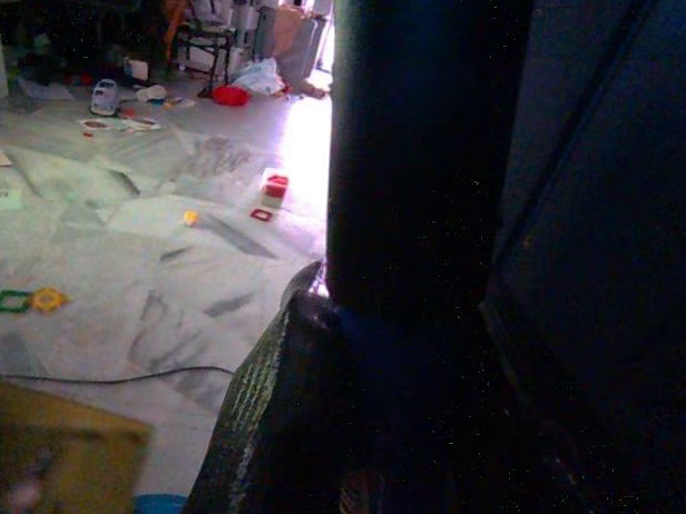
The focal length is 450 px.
the surface at (54, 318) camera distance (mm) = 1081
distance camera to the surface at (121, 337) (mm) = 1086
the surface at (162, 292) depth (mm) = 1246
